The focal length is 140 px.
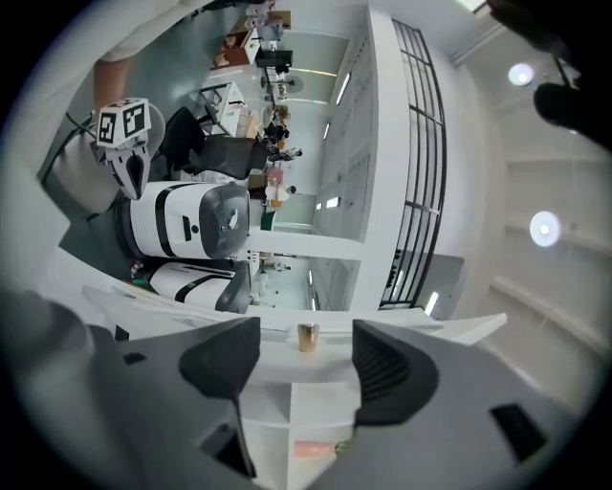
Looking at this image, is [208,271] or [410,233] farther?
[410,233]

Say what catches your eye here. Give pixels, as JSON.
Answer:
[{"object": "small brass knob", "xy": [306, 337]}]

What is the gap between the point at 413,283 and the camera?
6.728 ft

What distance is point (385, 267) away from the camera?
1.745 m

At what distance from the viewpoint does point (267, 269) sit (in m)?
7.186

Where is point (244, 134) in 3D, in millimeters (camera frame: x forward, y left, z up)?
(2951, 1581, 2828)

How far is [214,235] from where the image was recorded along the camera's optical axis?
81.6cm

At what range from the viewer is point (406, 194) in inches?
67.16

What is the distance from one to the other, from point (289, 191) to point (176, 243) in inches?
147.21

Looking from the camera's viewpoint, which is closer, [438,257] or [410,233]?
[410,233]

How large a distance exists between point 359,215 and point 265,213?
4976 millimetres

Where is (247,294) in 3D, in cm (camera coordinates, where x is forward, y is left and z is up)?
(147.7, 65.5, -52.5)

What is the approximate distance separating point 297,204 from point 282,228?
4.532 ft

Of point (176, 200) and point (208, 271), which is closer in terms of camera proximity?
point (176, 200)

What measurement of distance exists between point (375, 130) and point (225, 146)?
5.692ft

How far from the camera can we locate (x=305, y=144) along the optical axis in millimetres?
5586

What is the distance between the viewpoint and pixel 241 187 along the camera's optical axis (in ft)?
3.768

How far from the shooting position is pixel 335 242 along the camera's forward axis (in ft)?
5.405
